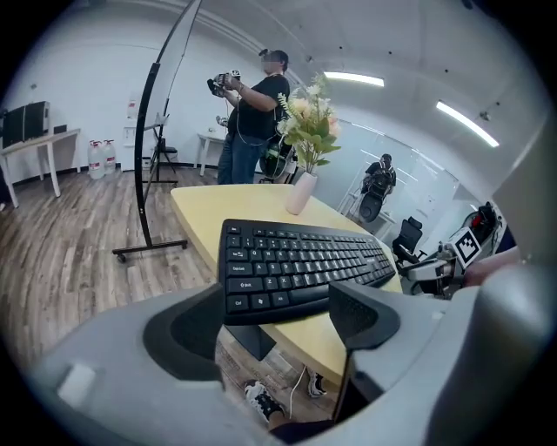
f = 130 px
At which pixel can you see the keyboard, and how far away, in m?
[296, 260], 0.19 meters
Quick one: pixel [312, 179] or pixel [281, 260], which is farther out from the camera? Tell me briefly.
Pixel [312, 179] is farther.
